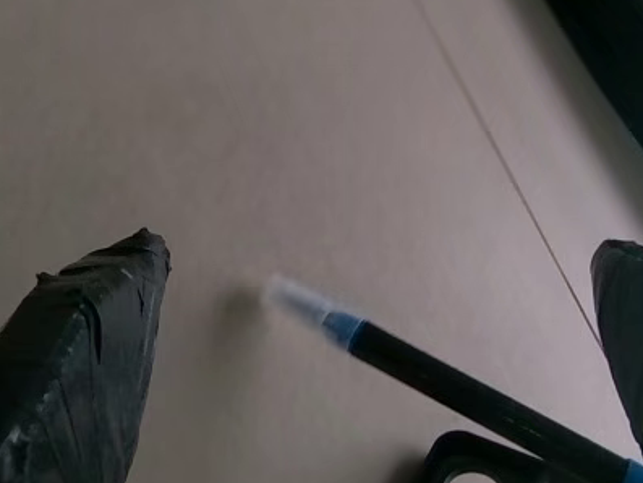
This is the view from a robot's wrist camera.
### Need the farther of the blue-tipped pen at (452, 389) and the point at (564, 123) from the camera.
the point at (564, 123)

